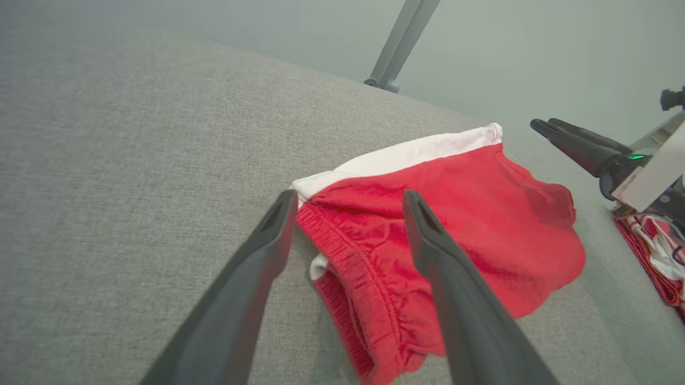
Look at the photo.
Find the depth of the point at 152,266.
Close to 0.13 m.

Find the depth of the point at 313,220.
Close to 0.17 m.

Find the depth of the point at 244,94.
Close to 0.23 m.

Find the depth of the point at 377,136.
Close to 0.26 m.

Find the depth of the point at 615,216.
Close to 0.36 m.

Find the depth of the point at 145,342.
Close to 0.11 m.

